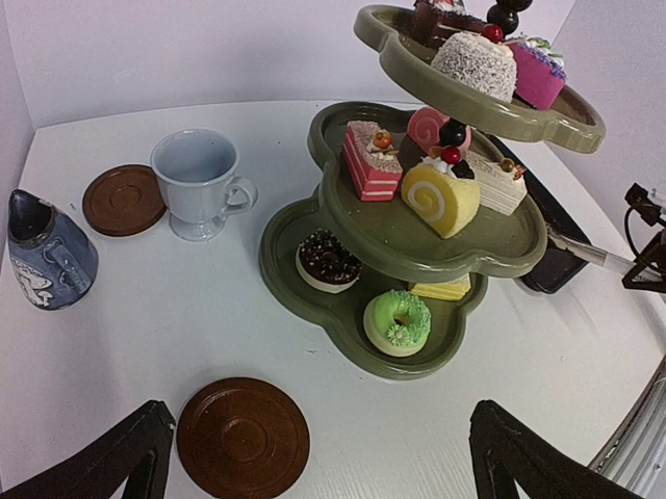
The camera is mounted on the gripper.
(1) I want to touch the white mug at (195,161). How should I move, in my own frame?
[A] left: 13.4 cm, up: 1.7 cm and forward: 29.0 cm
[B] right: 13.4 cm, up: 1.7 cm and forward: 29.0 cm
Solution: A
(2) I want to touch the pink cake at (376,172). How should I move, in my own frame?
[A] left: 3.9 cm, up: 2.7 cm and forward: 19.0 cm
[B] right: 3.9 cm, up: 2.7 cm and forward: 19.0 cm
[C] right: 3.9 cm, down: 2.7 cm and forward: 19.0 cm
[D] left: 3.9 cm, down: 2.7 cm and forward: 19.0 cm
Solution: B
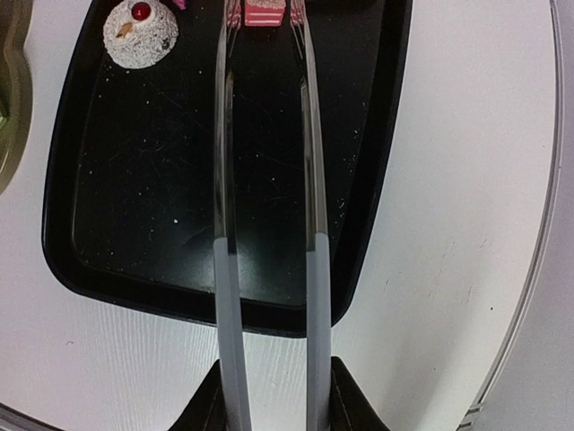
(3) I want to touch the black tray at (128,201). How should I move, in my own frame?
[A] right: 11.2 cm, up: 0.4 cm and forward: 13.6 cm
[B] left: 11.2 cm, up: 0.4 cm and forward: 13.6 cm
Solution: B
(4) I want to touch the white cake at (136,44). How should I move, in my own frame?
[A] right: 9.4 cm, up: 11.6 cm and forward: 14.4 cm
[B] right: 9.4 cm, down: 11.6 cm and forward: 14.4 cm
[C] left: 9.4 cm, up: 11.6 cm and forward: 14.4 cm
[D] left: 9.4 cm, down: 11.6 cm and forward: 14.4 cm
Solution: C
